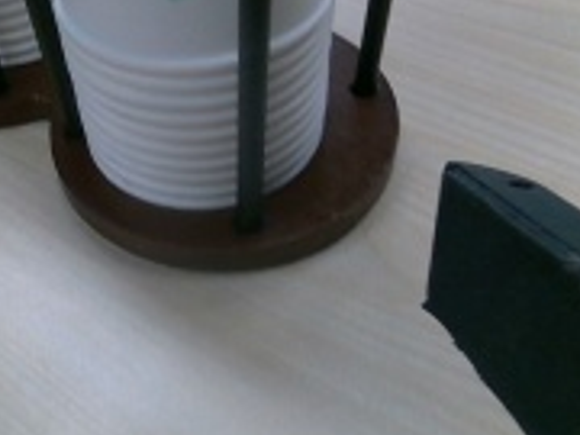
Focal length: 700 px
Estimate depth: pixel x=95, y=111. Give it in metres. Reply in plain English. Answer: Approximately 0.177 meters.
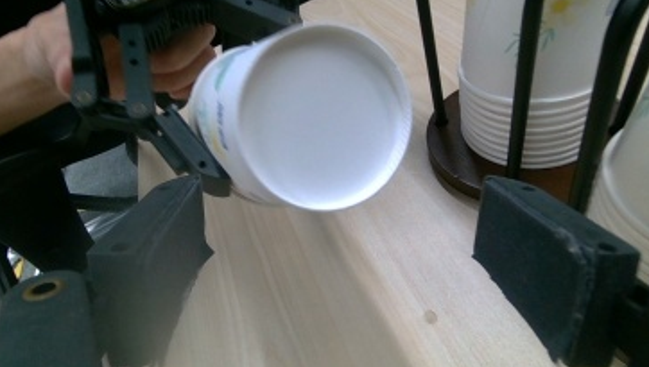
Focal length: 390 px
Estimate depth: pixel x=318, y=81. Give it in metres. Reply in plain English. Answer: Approximately 0.110 meters.
